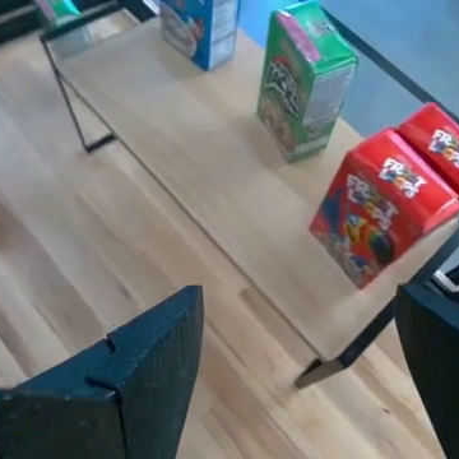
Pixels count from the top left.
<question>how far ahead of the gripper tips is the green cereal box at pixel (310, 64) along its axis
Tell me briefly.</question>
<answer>Something like 23.6cm.</answer>
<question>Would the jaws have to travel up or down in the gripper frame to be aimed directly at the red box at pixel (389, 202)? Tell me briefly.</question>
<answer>It's down.</answer>
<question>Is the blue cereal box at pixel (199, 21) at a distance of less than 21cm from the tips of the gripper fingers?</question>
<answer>no</answer>
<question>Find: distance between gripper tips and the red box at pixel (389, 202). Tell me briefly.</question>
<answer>The gap is 18.1cm.</answer>
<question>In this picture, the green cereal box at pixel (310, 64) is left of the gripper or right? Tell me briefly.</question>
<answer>right</answer>
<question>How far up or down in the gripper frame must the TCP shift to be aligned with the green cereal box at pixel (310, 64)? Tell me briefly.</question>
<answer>I'd say 6.4cm up.</answer>
